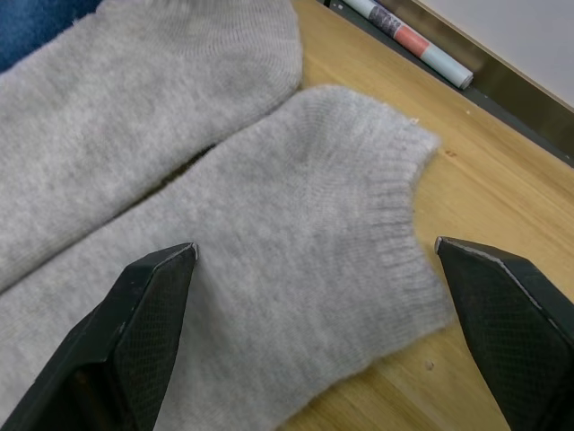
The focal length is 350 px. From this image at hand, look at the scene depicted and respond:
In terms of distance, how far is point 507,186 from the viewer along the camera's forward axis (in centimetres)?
13.4

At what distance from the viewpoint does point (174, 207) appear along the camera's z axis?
10.8 cm

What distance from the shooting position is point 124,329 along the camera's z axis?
0.062 m

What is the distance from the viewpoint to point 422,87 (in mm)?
149

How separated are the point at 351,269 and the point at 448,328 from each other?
35 millimetres

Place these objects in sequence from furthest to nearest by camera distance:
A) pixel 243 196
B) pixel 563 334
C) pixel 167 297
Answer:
pixel 243 196, pixel 167 297, pixel 563 334

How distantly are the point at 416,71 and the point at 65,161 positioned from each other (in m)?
0.143

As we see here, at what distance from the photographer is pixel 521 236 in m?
0.126

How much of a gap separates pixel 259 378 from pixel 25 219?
0.084 meters

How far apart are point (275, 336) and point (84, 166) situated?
0.262 ft

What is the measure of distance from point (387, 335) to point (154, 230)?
0.075 metres

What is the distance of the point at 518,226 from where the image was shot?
127 millimetres

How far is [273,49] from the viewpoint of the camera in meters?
0.138

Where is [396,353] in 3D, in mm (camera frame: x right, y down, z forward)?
(32, 41, 101)

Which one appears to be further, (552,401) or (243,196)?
(243,196)

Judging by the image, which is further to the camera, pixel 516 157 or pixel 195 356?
pixel 516 157

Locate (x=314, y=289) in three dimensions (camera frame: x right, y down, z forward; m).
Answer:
(0.008, 0.023, 0.104)

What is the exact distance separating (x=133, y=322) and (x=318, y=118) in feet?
0.290

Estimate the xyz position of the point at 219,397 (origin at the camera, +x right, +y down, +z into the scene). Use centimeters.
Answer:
(-1.8, 4.9, 9.2)

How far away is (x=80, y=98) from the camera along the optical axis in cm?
12.0

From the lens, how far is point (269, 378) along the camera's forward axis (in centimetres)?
9.5

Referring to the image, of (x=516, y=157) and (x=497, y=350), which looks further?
(x=516, y=157)

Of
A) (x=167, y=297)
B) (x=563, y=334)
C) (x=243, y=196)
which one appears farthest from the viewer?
(x=243, y=196)
